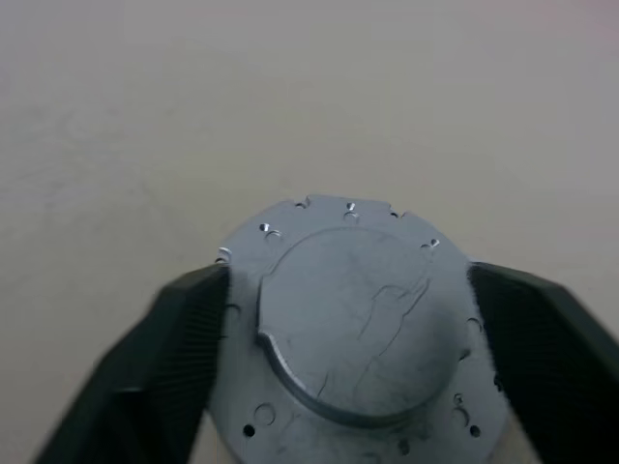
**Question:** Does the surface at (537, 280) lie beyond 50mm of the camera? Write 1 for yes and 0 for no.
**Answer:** 1

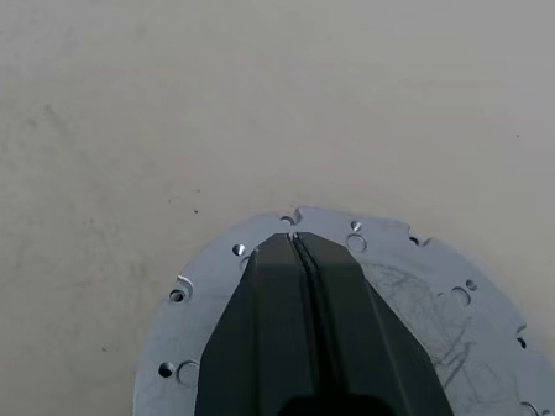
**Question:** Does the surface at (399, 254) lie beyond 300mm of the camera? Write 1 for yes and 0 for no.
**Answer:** 0

